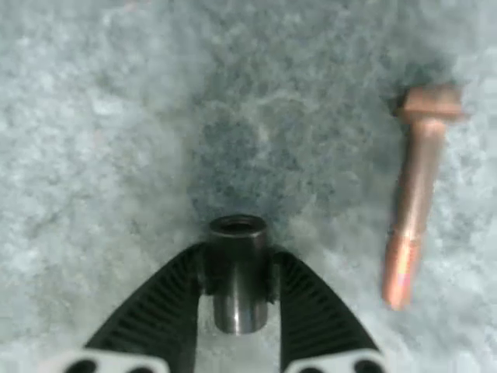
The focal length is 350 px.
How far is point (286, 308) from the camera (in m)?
0.097
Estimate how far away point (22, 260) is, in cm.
11.3
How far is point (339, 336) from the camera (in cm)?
8.5
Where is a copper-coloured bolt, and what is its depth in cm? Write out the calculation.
Pixel: (415, 195)
Opposite edges: (382, 276), (439, 85)
Apparent size = sqrt((439 - 382)^2 + (276 - 85)^2) = 199 px
Physical size: about 6.3 cm
Depth = focal length * physical size / apparent size = 350 * 6.3 / 199 = 11.1 cm
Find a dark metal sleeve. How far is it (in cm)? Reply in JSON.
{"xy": [237, 284], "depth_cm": 10.4}
